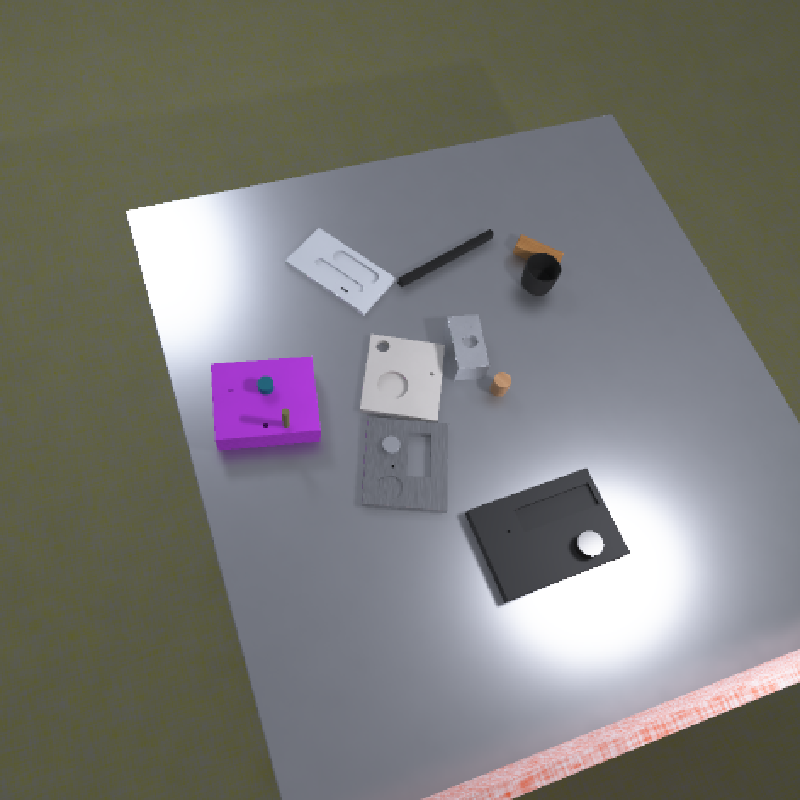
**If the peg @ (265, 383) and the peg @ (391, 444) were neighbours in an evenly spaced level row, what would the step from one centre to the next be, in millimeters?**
215

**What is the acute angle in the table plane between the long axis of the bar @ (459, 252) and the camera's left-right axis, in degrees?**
36

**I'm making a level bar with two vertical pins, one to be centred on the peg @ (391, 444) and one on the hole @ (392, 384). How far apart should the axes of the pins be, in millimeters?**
111

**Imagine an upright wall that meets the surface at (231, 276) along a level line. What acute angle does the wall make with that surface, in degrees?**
90

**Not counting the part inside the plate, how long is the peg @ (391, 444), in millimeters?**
8

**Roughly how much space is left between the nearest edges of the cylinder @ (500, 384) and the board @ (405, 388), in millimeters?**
84

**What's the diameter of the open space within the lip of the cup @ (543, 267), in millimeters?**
60

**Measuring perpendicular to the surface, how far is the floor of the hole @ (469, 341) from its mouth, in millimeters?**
11

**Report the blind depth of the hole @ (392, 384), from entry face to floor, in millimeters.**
8

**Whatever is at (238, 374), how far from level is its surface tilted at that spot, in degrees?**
0

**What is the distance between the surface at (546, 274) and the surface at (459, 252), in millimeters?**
165

